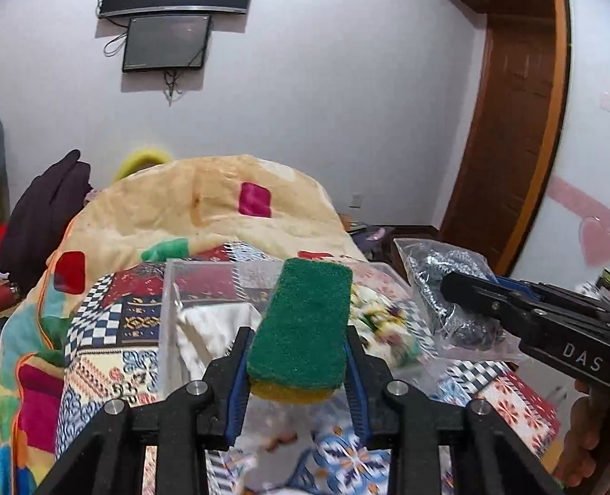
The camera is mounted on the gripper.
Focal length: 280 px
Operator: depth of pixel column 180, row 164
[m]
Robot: 0.657 m
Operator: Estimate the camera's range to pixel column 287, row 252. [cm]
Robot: 58.5 cm
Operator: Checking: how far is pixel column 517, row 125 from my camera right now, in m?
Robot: 1.407 m
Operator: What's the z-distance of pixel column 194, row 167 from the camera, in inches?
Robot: 25.8 in
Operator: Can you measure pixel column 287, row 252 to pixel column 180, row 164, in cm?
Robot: 36.9 cm
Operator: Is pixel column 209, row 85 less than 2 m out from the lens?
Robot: Yes
